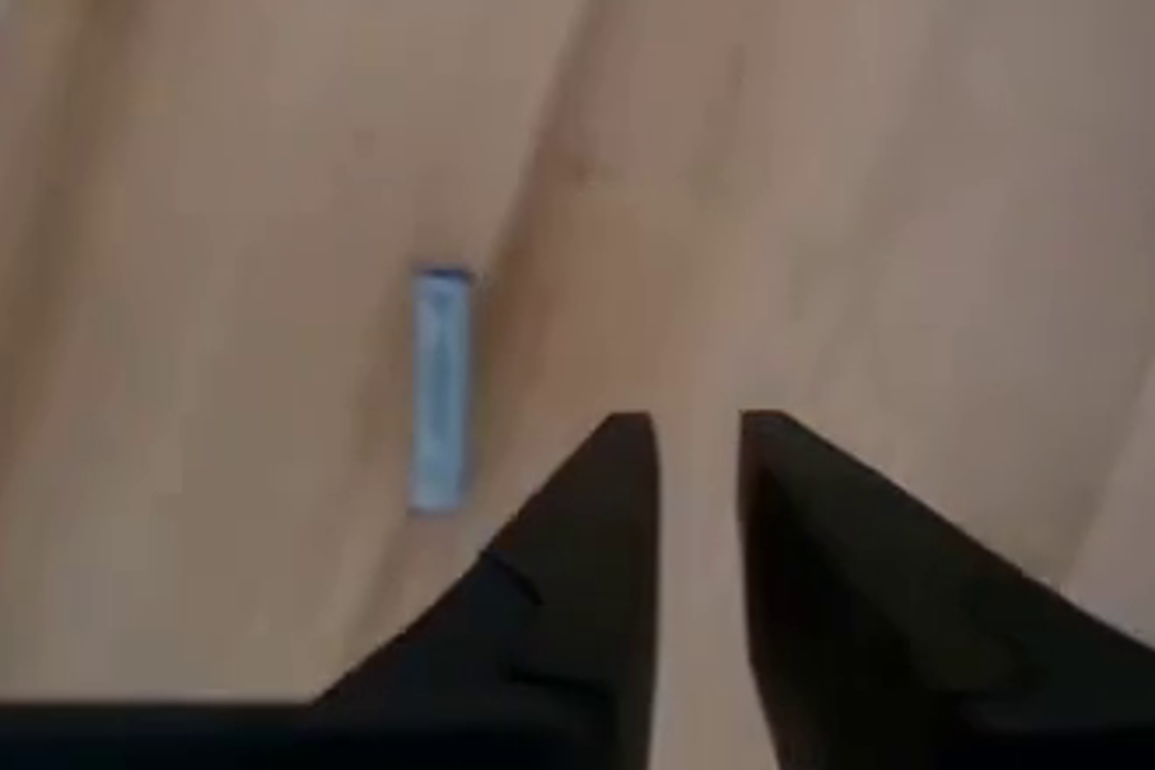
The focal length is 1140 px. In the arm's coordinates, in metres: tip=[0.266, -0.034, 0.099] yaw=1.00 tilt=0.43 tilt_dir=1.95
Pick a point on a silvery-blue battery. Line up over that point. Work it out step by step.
Silvery-blue battery: at (442, 386)
Spot straight below the gripper: (500, 369)
Error right in the image ≈ -0.011 m
Error up in the image ≈ -0.003 m
Image right, in the arm's axes = (cos(yaw), sin(yaw)) = (cos(1.00), sin(1.00)) = (0.540, 0.841)
Image up, in the arm's axes = (-sin(yaw), cos(yaw)) = (-0.841, 0.540)
Move = error right × image right + error up × image up = -0.011 × (0.540, 0.841) + (-0.003) × (-0.841, 0.540) = (-0.003, -0.011) m
Goal = tip + move = (0.266, -0.034) + (-0.003, -0.011) = (0.263, -0.045) m
Length of the move = √((-0.003)² + (-0.011)²) = 0.011 m
Lined up before the move (within 0.02 m)? 0.011 < 0.02, so yes
